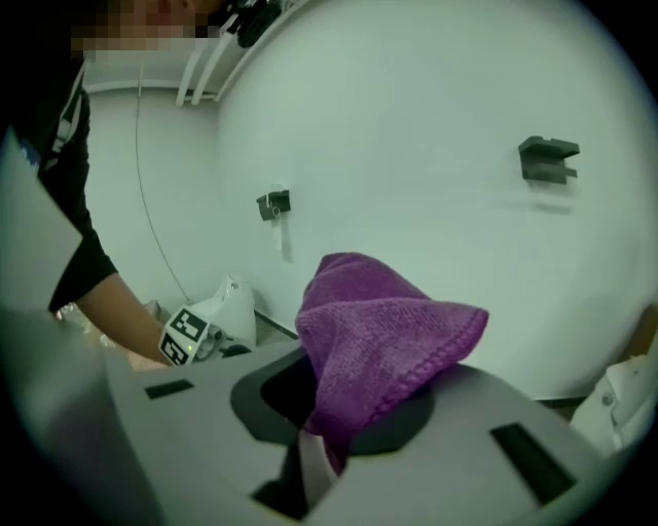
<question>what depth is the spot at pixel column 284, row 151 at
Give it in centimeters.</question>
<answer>71.3 cm.</answer>
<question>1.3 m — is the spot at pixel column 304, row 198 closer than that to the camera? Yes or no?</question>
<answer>Yes.</answer>
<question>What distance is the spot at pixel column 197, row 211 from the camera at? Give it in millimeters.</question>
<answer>1221 mm.</answer>
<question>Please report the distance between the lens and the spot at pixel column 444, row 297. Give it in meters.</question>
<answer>0.463 m.</answer>
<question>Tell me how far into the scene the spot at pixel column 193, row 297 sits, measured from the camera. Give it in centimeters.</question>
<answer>127.0 cm.</answer>
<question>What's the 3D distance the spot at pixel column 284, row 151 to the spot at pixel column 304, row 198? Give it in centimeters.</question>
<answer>31.1 cm.</answer>
